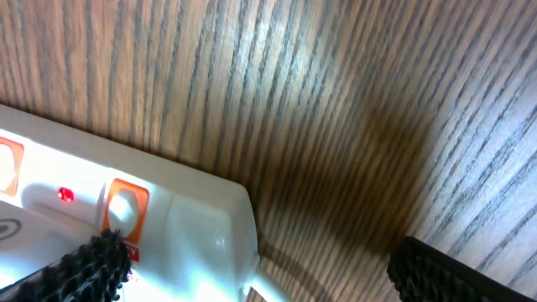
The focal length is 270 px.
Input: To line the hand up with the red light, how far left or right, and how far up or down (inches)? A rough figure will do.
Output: 3 inches to the left, 1 inch up
